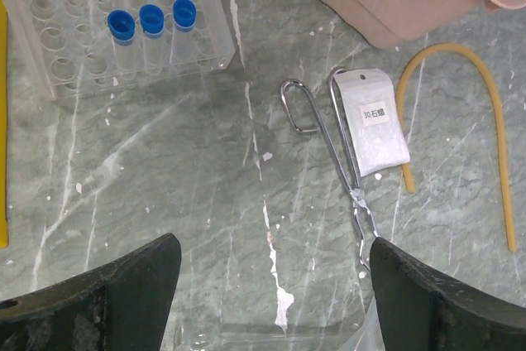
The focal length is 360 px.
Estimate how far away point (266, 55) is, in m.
0.307
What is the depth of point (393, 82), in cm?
35.4
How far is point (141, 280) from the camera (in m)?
0.110
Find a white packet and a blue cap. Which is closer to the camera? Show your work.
White packet: pixel (365, 86), depth: about 32.9 cm
Blue cap: pixel (185, 22), depth: about 20.4 cm
Depths: 20.4 < 32.9
Closer to the camera: blue cap
